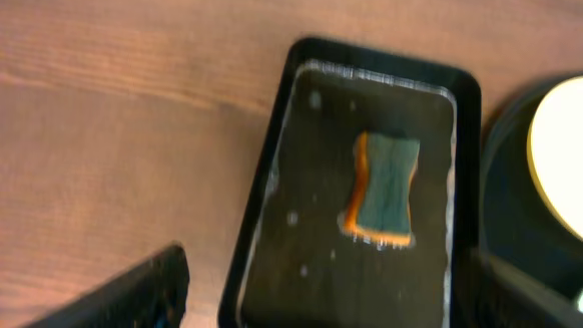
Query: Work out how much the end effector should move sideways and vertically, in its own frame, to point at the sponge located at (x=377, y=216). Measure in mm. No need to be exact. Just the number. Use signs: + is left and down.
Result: (-48, 105)
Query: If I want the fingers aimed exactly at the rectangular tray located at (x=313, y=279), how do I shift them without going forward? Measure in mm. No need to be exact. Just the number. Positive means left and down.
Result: (7, 145)
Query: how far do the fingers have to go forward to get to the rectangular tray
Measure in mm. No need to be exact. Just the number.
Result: 125
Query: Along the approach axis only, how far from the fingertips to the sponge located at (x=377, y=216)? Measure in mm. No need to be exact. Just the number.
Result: 158
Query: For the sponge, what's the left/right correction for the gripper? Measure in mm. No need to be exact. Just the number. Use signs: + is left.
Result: -48
